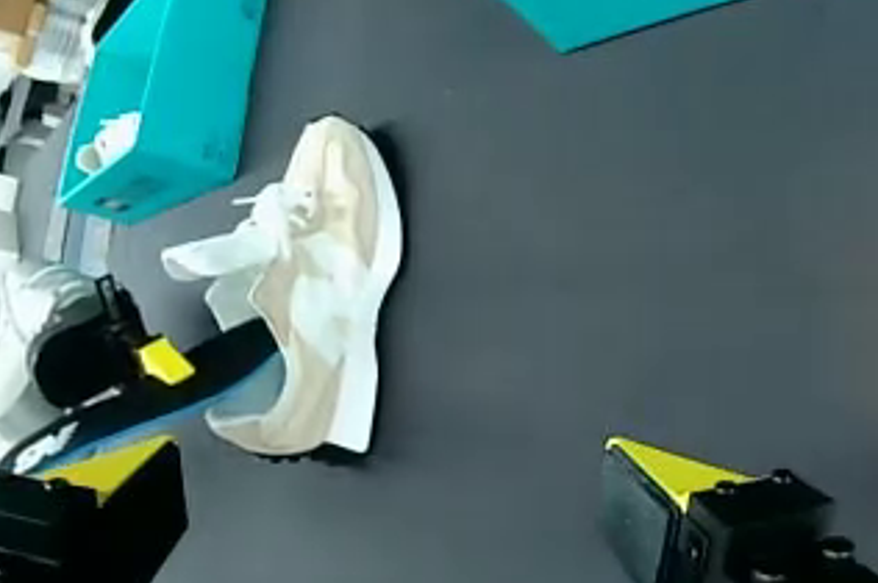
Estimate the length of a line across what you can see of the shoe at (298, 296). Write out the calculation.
Actual size ≈ 21.3 cm
Endpoints: (267, 187), (342, 448)
Apparent size = √((342 - 267)² + (448 - 187)²) = 272 px
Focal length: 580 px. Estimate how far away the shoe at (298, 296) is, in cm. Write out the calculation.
Depth = focal length × actual size / apparent size = 580 × 21.3 / 272 = 45.4 cm
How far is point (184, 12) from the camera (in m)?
0.655
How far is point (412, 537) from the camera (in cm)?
40.0
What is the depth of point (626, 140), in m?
0.352
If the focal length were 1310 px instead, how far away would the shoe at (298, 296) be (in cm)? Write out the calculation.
Depth = focal length × actual size / apparent size = 1310 × 21.3 / 272 = 102.6 cm
